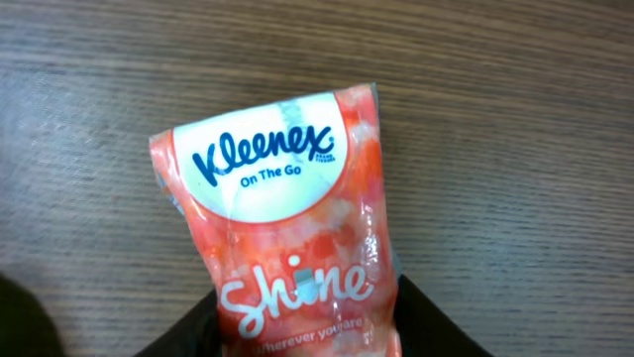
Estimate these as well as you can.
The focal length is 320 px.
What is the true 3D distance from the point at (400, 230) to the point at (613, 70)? Best guess: 11.0 centimetres.
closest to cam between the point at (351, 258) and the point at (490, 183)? The point at (351, 258) is closer to the camera.
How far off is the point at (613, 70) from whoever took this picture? 12.8 centimetres.
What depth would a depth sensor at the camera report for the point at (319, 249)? Its depth is about 7.3 centimetres.
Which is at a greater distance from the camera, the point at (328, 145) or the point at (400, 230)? It's the point at (400, 230).
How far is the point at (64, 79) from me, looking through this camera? Roughly 9.7 centimetres from the viewpoint.
